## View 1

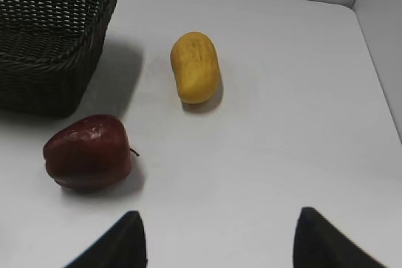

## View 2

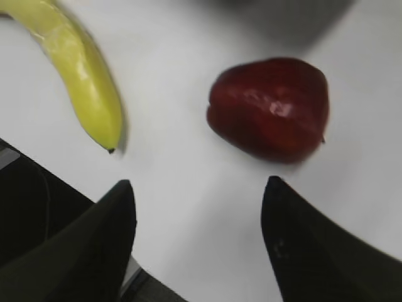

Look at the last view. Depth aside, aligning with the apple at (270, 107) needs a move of 46 mm right and 13 mm up.
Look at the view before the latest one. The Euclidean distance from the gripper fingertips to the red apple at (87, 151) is 254 mm.
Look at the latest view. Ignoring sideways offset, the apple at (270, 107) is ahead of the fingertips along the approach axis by 80 mm.
